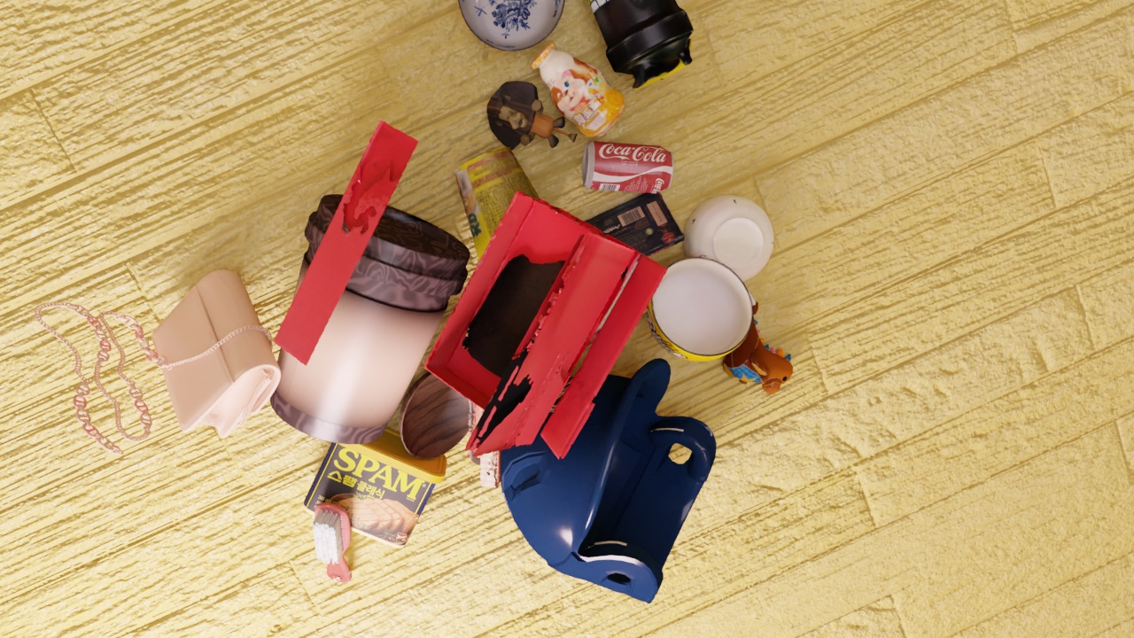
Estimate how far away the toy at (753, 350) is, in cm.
99.0
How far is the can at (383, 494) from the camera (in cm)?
94.8
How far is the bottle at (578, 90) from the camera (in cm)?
88.7
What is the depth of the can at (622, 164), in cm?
91.5
